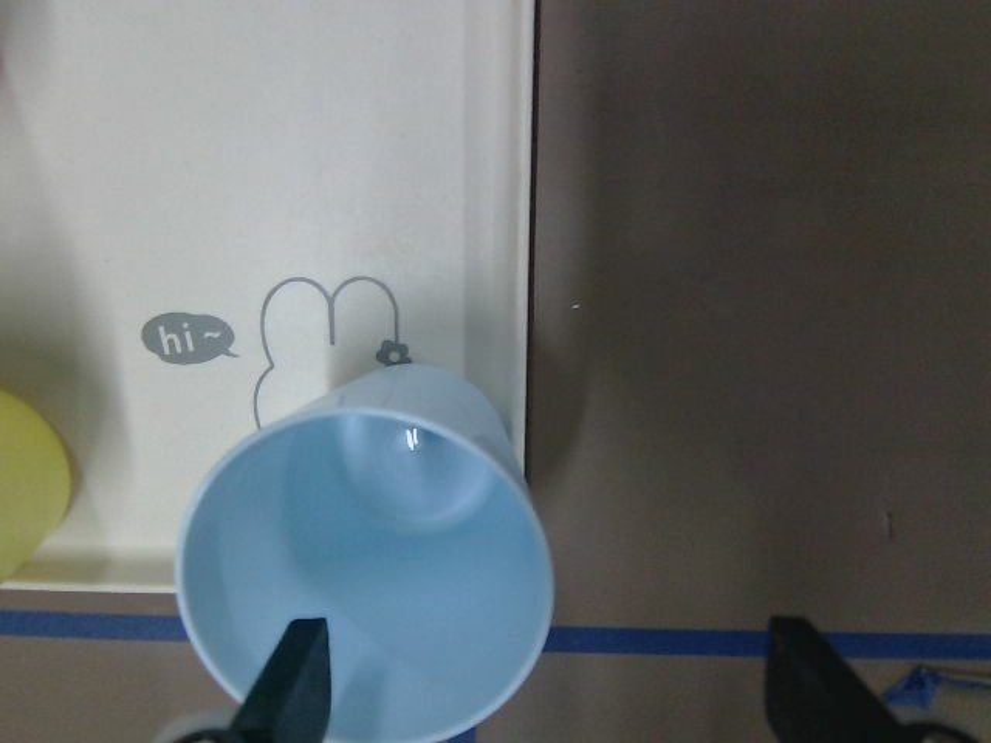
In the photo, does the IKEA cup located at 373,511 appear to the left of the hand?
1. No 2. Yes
2

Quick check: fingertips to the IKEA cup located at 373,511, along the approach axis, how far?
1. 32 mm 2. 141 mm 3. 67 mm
3

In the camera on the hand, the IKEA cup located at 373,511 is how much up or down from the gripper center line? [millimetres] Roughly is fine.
7 mm up

